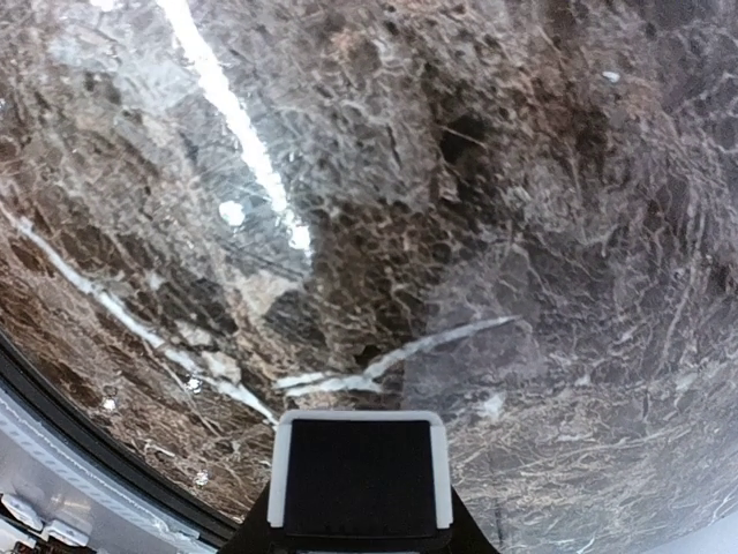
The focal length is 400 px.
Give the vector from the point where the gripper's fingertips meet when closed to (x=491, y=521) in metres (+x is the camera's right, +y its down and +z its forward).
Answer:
(0.076, 0.086, 0.093)

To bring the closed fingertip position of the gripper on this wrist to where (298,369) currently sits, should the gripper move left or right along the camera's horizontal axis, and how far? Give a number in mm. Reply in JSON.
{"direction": "left", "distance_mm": 18}

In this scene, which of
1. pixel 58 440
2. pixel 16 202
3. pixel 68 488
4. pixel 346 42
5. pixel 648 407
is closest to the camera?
pixel 346 42

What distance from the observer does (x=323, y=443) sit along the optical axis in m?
0.078

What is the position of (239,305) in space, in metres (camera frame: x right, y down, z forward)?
(-0.030, 0.007, 0.097)

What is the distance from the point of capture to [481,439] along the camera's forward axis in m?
0.129

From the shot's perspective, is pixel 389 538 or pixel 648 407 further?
pixel 648 407

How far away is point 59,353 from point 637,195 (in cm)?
18.8

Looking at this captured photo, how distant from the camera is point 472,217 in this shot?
3.10 inches

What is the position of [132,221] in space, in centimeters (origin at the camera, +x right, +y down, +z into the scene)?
(-5.4, -1.4, 8.4)

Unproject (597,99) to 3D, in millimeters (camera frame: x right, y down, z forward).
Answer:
(46, -34, 61)

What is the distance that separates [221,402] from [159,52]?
10.7 cm

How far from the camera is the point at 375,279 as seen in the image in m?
0.090

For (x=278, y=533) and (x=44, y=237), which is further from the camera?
(x=44, y=237)

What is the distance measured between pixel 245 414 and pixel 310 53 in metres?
0.114

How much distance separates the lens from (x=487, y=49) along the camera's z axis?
0.058 m

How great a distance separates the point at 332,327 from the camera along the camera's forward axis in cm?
9.9

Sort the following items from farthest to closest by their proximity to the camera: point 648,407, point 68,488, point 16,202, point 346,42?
point 68,488, point 648,407, point 16,202, point 346,42

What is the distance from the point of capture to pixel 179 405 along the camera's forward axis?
129 mm

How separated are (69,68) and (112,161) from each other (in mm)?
24

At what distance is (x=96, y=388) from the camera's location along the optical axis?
0.130m

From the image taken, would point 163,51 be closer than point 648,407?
Yes

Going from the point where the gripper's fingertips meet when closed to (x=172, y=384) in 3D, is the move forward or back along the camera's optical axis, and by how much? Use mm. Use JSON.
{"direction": "forward", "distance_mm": 28}

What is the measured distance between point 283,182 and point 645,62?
7.7 cm

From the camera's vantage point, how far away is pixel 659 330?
0.311 ft

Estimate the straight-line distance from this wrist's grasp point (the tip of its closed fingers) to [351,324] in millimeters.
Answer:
41

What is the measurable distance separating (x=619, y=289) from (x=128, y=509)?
12.63 inches
